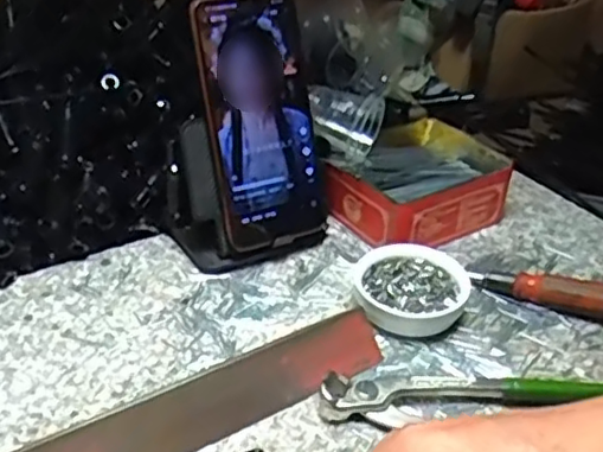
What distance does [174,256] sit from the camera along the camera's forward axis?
537mm

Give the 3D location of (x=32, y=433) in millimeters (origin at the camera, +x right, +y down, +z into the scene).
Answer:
(-144, 111, 395)

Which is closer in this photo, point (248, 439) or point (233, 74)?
point (248, 439)

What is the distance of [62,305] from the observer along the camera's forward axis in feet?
1.596

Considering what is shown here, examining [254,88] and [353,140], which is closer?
[254,88]

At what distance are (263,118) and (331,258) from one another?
0.372 ft

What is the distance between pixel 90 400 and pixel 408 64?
586 millimetres

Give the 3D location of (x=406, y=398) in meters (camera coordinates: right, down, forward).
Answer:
(0.060, 0.097, 0.424)

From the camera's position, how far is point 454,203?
55.5cm

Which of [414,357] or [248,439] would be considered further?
[414,357]

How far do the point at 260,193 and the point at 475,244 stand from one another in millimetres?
172

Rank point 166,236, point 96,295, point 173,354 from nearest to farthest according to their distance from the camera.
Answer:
point 173,354, point 96,295, point 166,236

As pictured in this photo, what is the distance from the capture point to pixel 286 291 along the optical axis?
1.670 feet

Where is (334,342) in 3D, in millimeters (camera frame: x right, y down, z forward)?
(20, 69, 447)

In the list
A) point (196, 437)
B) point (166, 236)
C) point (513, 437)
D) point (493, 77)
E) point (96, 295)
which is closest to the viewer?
point (513, 437)

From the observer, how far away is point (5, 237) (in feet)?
1.634

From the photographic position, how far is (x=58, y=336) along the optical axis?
461 millimetres

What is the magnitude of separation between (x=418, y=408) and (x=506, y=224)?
0.222 meters

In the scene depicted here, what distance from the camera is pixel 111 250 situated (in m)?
0.541

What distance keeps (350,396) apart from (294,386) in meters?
0.035

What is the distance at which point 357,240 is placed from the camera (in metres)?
0.564

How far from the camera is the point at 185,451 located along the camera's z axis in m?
0.388

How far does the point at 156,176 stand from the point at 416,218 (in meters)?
0.192
